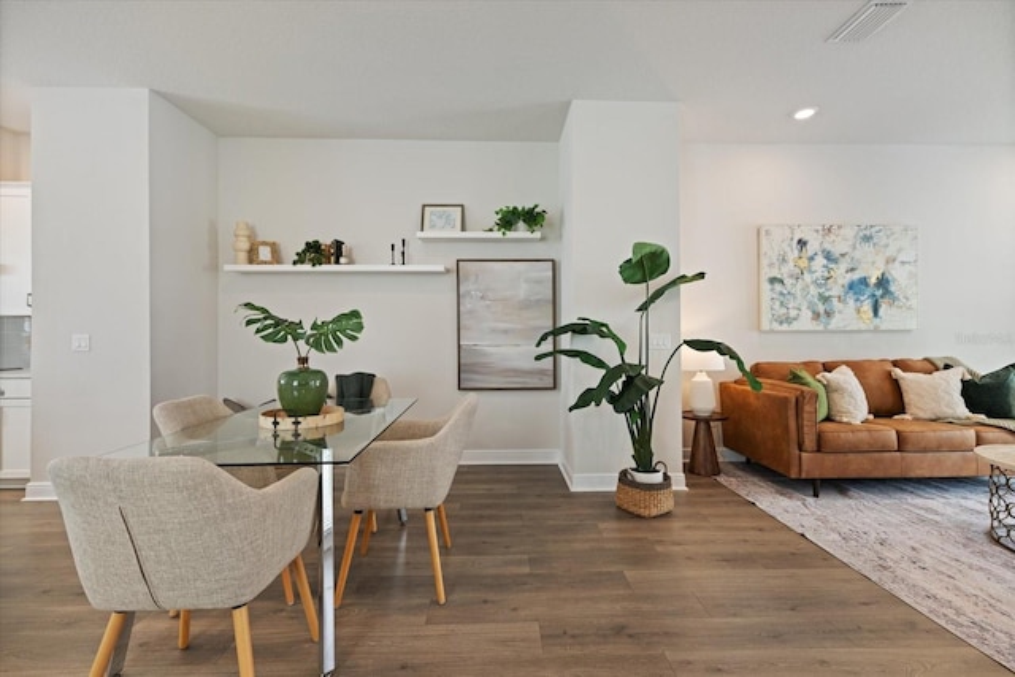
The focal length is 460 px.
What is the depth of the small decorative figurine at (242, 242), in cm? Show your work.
Edges: (243, 221), (242, 264)
Actual size ≈ 37.8 cm
Size in the image = √((243 − 242)² + (264 − 221)²) = 43 px
Depth = focal length × actual size ÷ size in the image = 460 × 37.8 ÷ 43 = 404.4 cm
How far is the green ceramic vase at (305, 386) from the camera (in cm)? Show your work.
Edges: (302, 356), (302, 417)
Actual size ≈ 27.5 cm
Size in the image = 417 − 356 = 61 px
Depth = focal length × actual size ÷ size in the image = 460 × 27.5 ÷ 61 = 207.4 cm
